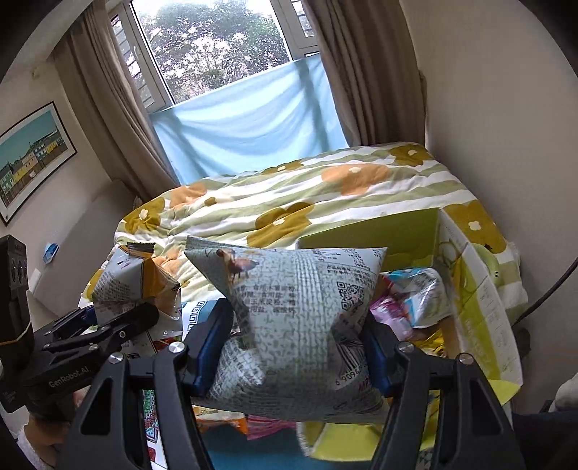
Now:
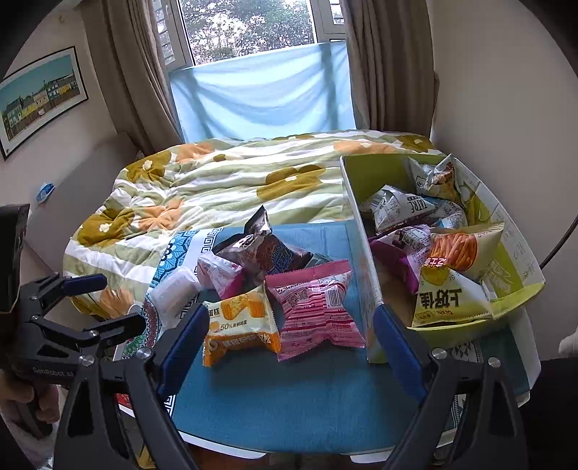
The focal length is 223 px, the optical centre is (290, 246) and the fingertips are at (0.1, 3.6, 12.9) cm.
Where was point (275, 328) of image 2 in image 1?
[243, 415]
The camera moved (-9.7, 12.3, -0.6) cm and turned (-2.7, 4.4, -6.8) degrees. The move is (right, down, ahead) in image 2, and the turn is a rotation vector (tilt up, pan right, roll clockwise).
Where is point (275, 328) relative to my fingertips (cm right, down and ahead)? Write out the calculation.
In image 1: (243, 415)
Lens distortion: too large to triangulate
Depth by eye ≈ 26.2 cm
Right of the camera ≈ -1.8 cm
Down from the camera ≈ 10.1 cm
Offset = (right, down, depth) - fingertips = (-1.8, 10.1, 26.2) - (0.1, 3.6, 12.9) = (-1.9, 6.5, 13.3) cm
If I closed now, would that point be between the fingertips? no
